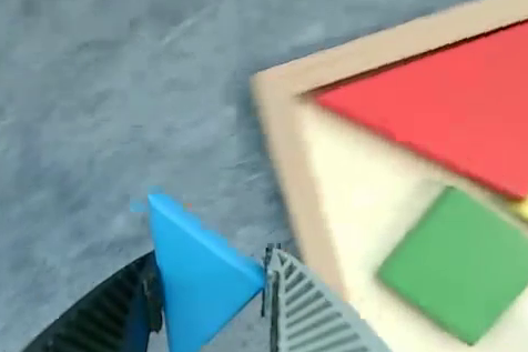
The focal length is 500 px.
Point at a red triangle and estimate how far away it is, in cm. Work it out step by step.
Pixel: (473, 104)
Edges: (435, 53), (477, 180)
Apparent size = √((477 - 435)² + (180 - 53)²) = 134 px
Real size ≈ 3.8 cm
Depth = focal length · real size / apparent size = 500 · 3.8 / 134 = 14.2 cm
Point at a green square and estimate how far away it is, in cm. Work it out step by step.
Pixel: (463, 263)
Edges: (415, 225), (509, 305)
Apparent size = √((509 - 415)² + (305 - 225)²) = 123 px
Real size ≈ 3.5 cm
Depth = focal length · real size / apparent size = 500 · 3.5 / 123 = 14.2 cm
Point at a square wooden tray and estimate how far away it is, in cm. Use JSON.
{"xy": [357, 189], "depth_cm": 15.7}
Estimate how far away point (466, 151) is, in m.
0.145
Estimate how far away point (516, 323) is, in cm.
15.6
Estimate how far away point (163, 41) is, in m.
0.160
